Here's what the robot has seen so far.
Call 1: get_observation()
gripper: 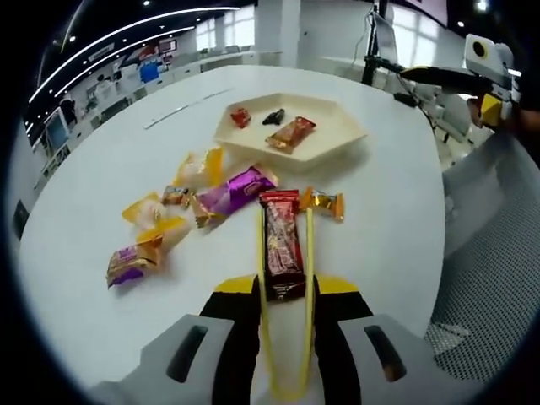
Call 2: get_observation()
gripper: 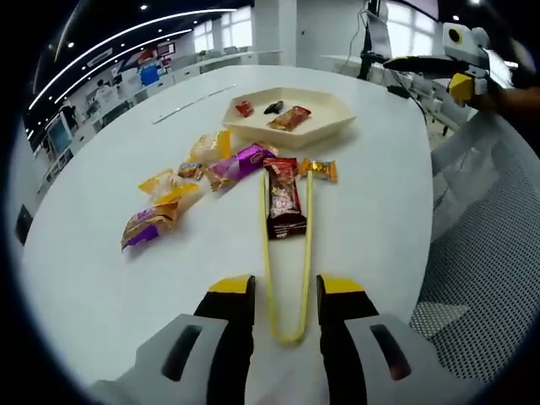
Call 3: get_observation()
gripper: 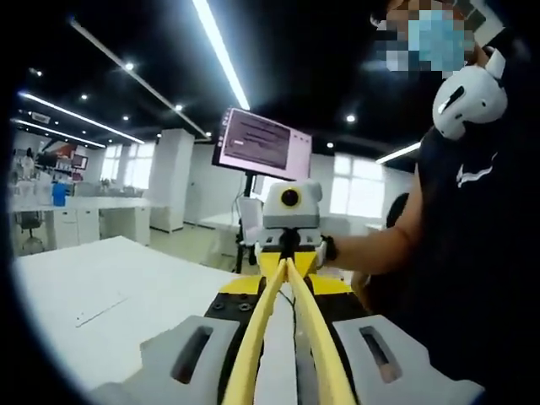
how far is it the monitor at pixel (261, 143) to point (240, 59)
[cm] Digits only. 200.3
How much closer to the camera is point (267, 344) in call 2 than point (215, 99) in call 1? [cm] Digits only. 29.9
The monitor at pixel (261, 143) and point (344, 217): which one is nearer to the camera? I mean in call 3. monitor at pixel (261, 143)
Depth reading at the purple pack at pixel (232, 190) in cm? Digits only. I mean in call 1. 15.8
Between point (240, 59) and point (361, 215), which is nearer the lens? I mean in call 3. point (240, 59)
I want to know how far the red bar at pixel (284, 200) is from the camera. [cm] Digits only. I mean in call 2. 15.7
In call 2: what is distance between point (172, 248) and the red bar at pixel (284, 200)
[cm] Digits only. 11.5
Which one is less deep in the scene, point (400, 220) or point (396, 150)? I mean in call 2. point (400, 220)
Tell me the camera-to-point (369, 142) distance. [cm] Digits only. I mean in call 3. 393.1
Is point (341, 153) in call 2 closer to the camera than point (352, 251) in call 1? no
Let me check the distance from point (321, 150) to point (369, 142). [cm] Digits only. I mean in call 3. 136.4
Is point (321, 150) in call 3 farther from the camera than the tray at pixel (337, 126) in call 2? yes
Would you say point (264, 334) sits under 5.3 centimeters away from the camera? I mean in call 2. no
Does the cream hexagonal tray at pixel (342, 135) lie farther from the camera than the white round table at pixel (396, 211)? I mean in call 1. yes
